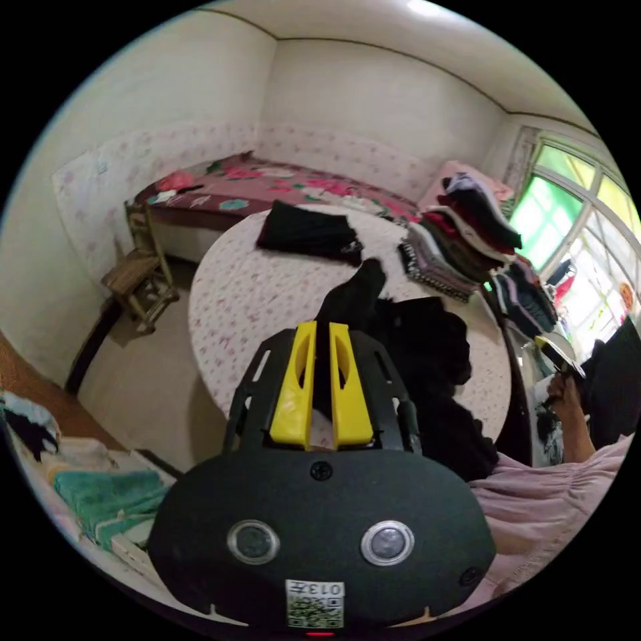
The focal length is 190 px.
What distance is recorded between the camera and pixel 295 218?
652mm

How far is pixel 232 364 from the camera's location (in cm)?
38.5

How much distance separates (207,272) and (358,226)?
31.17 inches

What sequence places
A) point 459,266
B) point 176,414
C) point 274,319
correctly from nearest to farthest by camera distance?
point 274,319 < point 459,266 < point 176,414

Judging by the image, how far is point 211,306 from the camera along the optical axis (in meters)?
0.46

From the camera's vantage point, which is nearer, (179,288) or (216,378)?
(216,378)

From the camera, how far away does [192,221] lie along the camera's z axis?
3.346ft

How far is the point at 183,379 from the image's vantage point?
104.7cm

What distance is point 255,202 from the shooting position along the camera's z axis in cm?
106.6

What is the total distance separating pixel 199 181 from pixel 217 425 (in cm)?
213.0

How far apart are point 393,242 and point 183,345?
1580 millimetres

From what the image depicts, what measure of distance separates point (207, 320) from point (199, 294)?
0.10 metres

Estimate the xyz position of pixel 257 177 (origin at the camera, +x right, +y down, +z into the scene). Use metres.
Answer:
(-0.668, -1.496, 1.487)

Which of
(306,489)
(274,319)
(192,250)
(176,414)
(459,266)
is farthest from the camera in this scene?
(192,250)

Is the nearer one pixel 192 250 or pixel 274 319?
pixel 274 319

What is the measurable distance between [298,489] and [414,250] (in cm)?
95.8

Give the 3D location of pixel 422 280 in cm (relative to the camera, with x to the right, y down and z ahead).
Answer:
(43.2, -19.8, 74.4)

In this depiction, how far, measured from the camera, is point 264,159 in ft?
6.97

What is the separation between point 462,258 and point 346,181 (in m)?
2.21

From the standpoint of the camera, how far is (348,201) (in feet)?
4.31

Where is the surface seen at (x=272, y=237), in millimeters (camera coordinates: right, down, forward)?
(-177, -304, 595)

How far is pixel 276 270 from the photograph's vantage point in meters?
0.59

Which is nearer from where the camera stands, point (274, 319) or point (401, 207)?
point (274, 319)
